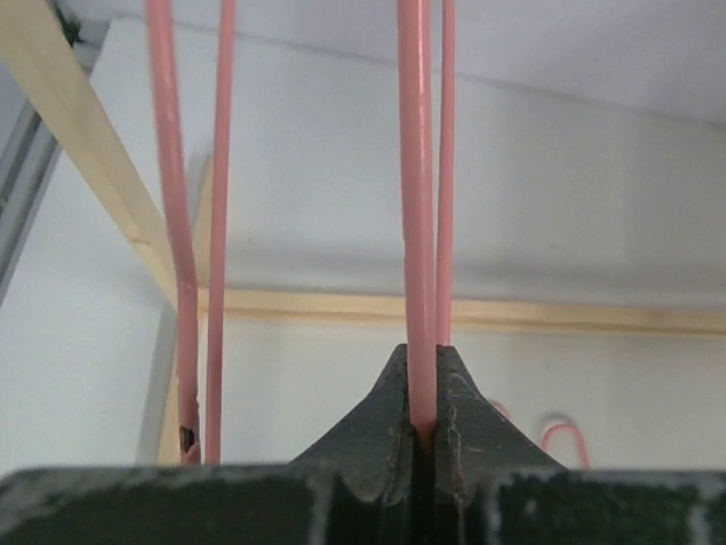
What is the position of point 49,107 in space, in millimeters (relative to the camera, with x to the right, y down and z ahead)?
(-124, -66, 255)

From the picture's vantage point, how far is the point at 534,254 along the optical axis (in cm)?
54.1

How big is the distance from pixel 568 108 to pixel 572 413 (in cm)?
31.6

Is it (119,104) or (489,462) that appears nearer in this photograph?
(489,462)

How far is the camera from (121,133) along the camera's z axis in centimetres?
57.0

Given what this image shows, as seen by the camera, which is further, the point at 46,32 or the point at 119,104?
the point at 119,104

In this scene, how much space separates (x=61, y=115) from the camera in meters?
0.259

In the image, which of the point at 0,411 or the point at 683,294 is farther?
the point at 683,294

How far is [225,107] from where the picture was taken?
57.5 cm

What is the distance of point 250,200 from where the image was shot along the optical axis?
548 millimetres

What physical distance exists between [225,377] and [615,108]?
472 millimetres

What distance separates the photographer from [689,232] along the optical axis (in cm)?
55.7

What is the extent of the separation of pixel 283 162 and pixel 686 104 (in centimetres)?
41.5

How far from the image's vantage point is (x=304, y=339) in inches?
19.80

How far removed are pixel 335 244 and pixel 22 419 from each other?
0.899ft

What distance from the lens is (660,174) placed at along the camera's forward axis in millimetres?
581

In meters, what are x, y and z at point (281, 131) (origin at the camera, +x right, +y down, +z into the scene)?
(-0.074, -0.133, 0.576)
